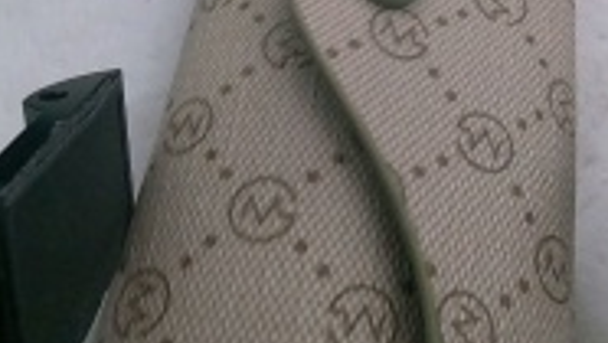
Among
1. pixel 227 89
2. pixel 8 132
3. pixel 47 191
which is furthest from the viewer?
pixel 8 132

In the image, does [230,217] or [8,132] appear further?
[8,132]

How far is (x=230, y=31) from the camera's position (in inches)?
3.82

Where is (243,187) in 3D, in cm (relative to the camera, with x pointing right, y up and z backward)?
(-0.7, -0.2, -8.7)

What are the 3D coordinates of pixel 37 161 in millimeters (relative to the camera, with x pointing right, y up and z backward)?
(-27, 1, -71)

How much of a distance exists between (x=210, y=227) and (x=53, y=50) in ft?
0.187

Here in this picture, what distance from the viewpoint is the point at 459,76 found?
0.089 m

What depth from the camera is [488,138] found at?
0.287 feet

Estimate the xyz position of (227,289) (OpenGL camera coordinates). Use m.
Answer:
(-0.009, -0.014, -0.086)

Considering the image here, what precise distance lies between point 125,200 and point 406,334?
0.128ft

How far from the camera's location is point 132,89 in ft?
0.398

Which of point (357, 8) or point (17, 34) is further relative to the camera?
point (17, 34)

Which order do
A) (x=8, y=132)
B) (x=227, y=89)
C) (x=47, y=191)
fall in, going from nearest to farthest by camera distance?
1. (x=47, y=191)
2. (x=227, y=89)
3. (x=8, y=132)

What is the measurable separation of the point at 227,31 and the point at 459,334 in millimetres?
50

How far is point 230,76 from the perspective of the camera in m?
0.094

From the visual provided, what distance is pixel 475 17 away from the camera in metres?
0.093

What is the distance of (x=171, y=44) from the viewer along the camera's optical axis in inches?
4.94

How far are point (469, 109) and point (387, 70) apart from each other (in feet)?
0.037

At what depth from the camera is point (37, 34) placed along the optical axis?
125 mm

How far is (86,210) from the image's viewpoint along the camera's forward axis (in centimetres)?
8.1

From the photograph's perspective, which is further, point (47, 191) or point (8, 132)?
point (8, 132)

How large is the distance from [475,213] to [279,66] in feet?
0.103

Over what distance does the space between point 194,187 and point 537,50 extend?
1.94 inches
